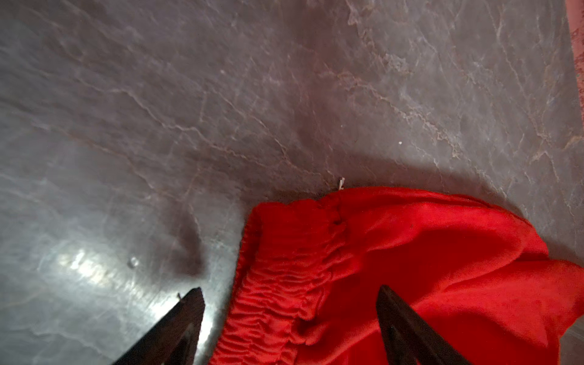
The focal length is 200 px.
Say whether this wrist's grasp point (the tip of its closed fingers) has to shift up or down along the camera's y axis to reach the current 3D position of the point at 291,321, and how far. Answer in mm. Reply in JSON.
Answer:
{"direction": "down", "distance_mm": 25}

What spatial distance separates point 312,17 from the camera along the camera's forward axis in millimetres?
107

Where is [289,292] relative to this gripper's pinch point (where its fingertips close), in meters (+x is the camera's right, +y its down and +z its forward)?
(0.001, 0.008, 0.022)

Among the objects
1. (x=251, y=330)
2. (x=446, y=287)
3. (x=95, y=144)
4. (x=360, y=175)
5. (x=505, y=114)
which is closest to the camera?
(x=95, y=144)

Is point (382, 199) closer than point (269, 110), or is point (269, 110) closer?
point (269, 110)

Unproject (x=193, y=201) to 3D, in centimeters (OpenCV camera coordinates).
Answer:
(-4.7, 0.9, 10.0)

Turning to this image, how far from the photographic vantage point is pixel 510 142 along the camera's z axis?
19.2 centimetres

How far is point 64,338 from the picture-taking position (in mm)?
90

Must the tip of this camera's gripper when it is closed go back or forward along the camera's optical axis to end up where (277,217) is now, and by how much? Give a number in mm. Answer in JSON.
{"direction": "forward", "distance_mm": 17}

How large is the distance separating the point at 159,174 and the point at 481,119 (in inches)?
9.32

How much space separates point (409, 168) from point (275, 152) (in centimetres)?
10.3

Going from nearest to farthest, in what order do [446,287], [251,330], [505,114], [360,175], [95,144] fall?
[95,144]
[251,330]
[360,175]
[446,287]
[505,114]

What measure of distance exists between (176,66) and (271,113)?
0.149 feet

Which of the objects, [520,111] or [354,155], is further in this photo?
[520,111]

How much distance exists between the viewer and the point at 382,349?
0.139m

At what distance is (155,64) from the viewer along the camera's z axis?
0.283 ft

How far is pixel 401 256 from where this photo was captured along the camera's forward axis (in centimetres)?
14.5

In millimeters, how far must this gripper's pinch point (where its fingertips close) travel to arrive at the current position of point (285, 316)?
34

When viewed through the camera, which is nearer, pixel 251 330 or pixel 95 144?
pixel 95 144

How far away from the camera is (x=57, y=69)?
7.6cm

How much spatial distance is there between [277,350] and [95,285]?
0.097 metres

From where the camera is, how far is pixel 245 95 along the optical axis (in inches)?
3.98

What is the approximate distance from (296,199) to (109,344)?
11.1 cm

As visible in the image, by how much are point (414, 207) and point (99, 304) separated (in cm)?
18.4

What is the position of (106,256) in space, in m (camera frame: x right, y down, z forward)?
(-0.081, 0.031, 0.091)

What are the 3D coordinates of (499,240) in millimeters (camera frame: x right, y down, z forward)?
(173, 46, 169)

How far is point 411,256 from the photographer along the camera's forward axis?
0.483 ft
